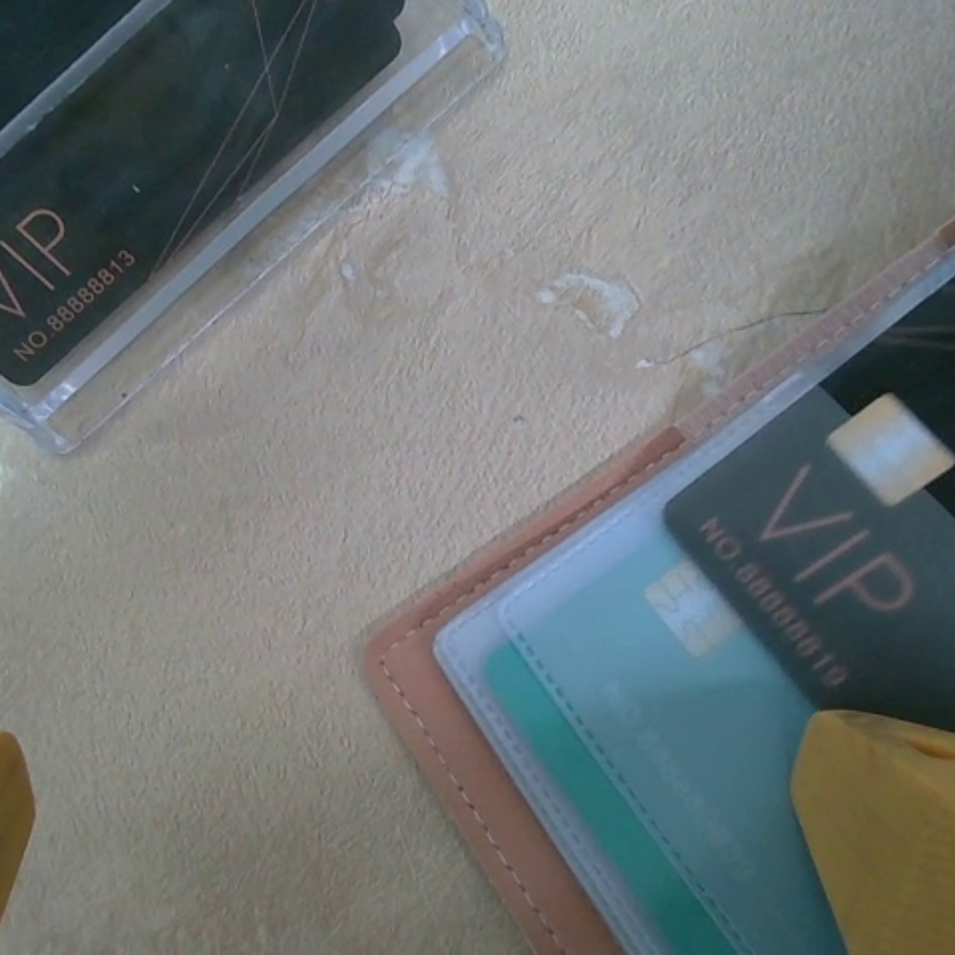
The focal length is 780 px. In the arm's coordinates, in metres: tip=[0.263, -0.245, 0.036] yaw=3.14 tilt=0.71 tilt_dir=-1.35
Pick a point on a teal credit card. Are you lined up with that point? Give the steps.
Teal credit card: pixel (665, 721)
Where the gripper would land, going straight down: (429, 739)
Error right in the image: about 0.032 m
Error up in the image: about 0.004 m
Image right, in the arm's axes = (cos(yaw), sin(yaw)) = (cos(3.14), sin(3.14)) = (-1.000, 0.002)
Image up, in the arm's axes = (-sin(yaw), cos(yaw)) = (-0.002, -1.000)
Move = error right * image right + error up * image up = 0.032 * (-1.000, 0.002) + 0.004 * (-0.002, -1.000) = (-0.032, -0.004) m
New position = tip + move = (0.263, -0.245) + (-0.032, -0.004) = (0.231, -0.249) m
Length of the move = sqrt((-0.032)^2 + (-0.004)^2) = 0.032 m
Lined up (within 0.02 m)? 0.032 >= 0.02, so no
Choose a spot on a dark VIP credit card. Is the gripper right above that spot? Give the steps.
Dark VIP credit card: pixel (868, 532)
Where the gripper would land, going straight down: (429, 739)
Error right in the image: about 0.057 m
Error up in the image: about 0.027 m
Image right, in the arm's axes = (cos(yaw), sin(yaw)) = (cos(3.14), sin(3.14)) = (-1.000, 0.002)
Image up, in the arm's axes = (-sin(yaw), cos(yaw)) = (-0.002, -1.000)
Move = error right * image right + error up * image up = 0.057 * (-1.000, 0.002) + 0.027 * (-0.002, -1.000) = (-0.057, -0.027) m
New position = tip + move = (0.263, -0.245) + (-0.057, -0.027) = (0.206, -0.272) m
Length of the move = sqrt((-0.057)^2 + (-0.027)^2) = 0.063 m
Lined up (within 0.02 m)? 0.063 >= 0.02, so no
